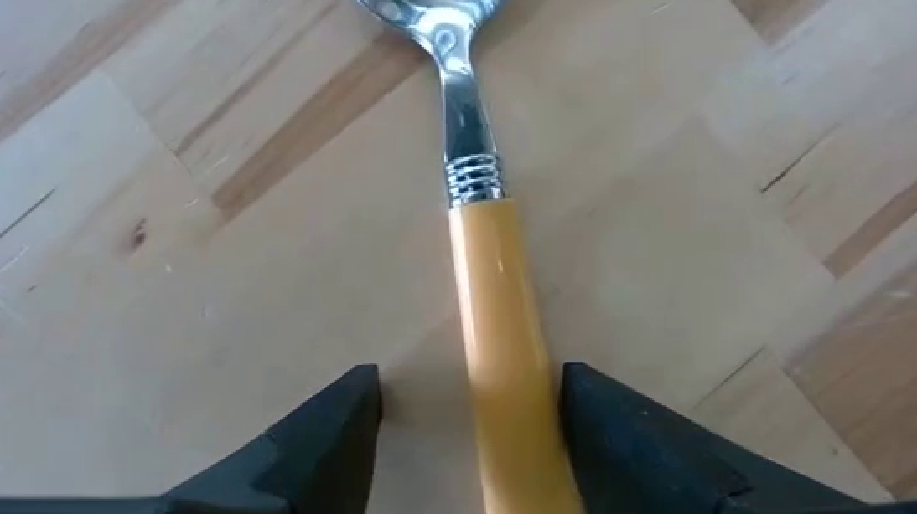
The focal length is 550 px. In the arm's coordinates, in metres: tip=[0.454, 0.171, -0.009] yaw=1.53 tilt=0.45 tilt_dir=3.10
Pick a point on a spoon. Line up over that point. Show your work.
Spoon: at (483, 241)
Spot straight below the gripper: (476, 390)
Error right in the image: about 0.000 m
Error up in the image: about 0.028 m
Image right, in the arm's axes = (cos(yaw), sin(yaw)) = (cos(1.53), sin(1.53)) = (0.041, 0.999)
Image up, in the arm's axes = (-sin(yaw), cos(yaw)) = (-0.999, 0.041)
Move = error right * image right + error up * image up = 0.000 * (0.041, 0.999) + 0.028 * (-0.999, 0.041) = (-0.028, 0.001) m
New position = tip + move = (0.454, 0.171) + (-0.028, 0.001) = (0.426, 0.172) m
Length of the move = sqrt((-0.028)^2 + 0.001^2) = 0.028 m
Lined up before the move (within 0.02 m)? 0.028 >= 0.02, so no
